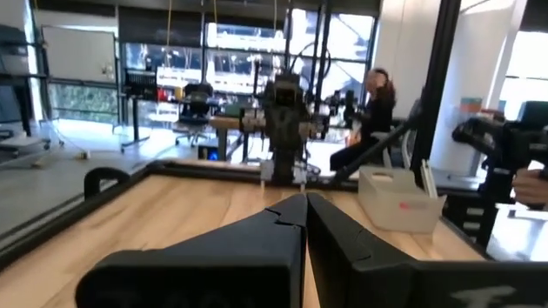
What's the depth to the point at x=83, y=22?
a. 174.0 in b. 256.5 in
a. 174.0 in
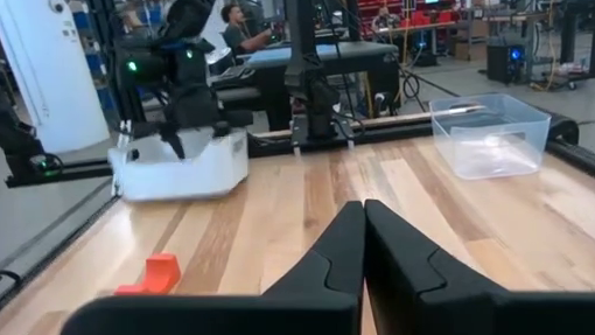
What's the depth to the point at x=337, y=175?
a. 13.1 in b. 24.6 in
b. 24.6 in
